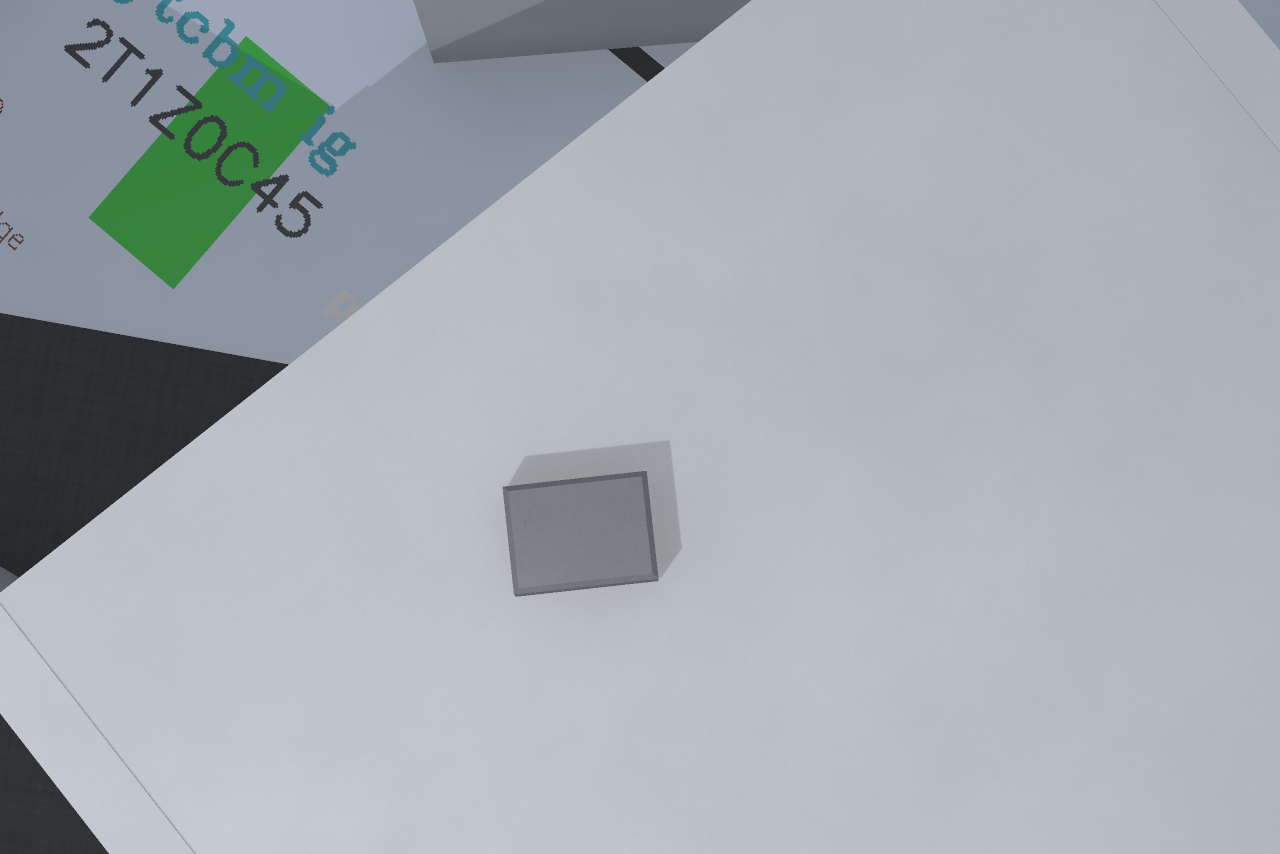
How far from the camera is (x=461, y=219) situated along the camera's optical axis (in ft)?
3.48

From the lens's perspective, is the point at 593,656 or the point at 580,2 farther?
the point at 580,2

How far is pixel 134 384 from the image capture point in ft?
3.46

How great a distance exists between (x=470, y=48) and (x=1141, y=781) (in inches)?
14.68

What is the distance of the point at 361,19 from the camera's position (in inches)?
41.97

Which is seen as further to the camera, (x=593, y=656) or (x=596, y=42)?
(x=596, y=42)

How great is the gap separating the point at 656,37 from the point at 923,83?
264mm

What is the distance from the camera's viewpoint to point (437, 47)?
1.04 metres

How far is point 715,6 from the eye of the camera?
1.01 m

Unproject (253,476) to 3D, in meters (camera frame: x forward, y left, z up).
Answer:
(0.789, 0.091, -0.012)

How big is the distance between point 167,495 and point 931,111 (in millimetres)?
203

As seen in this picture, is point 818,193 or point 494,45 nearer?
point 818,193

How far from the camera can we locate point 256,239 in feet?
3.48

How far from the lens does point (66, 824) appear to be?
1.04 metres

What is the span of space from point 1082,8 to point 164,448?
375 millimetres

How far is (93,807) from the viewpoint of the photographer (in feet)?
2.56

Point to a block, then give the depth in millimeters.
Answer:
[580,533], 774 millimeters

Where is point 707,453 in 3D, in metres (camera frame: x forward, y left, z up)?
(0.789, -0.016, -0.006)
